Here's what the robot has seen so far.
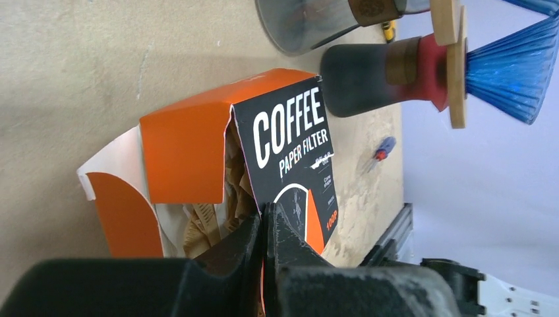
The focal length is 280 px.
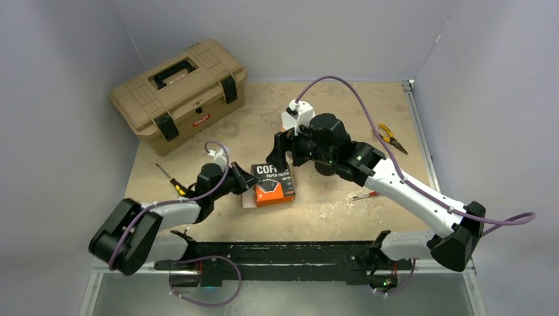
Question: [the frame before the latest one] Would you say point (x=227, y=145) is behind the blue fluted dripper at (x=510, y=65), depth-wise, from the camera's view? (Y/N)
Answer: N.

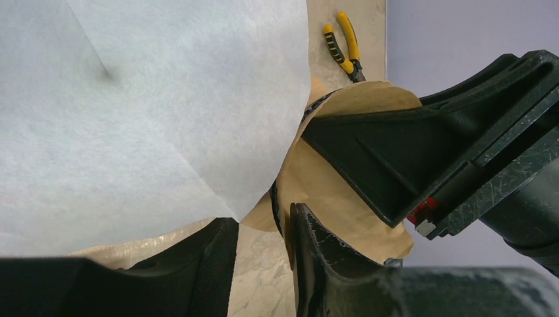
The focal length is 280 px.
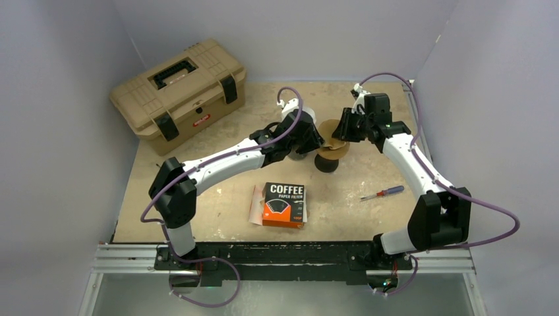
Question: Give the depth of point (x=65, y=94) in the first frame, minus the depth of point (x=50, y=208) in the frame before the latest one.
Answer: 59 millimeters.

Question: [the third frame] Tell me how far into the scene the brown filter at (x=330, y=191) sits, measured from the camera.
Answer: 159 millimeters.

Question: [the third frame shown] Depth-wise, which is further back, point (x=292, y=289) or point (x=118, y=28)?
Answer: Point (x=292, y=289).

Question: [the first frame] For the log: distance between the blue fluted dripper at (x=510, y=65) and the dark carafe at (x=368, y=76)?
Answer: 127 millimeters.

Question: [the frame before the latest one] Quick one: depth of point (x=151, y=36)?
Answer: 114 millimeters.

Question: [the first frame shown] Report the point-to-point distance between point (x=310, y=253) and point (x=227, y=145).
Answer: 65 millimeters.

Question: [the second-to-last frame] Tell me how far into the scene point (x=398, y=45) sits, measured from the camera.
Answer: 561 millimeters.

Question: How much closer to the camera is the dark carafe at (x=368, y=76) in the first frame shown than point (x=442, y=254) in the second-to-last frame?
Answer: 247 millimeters.

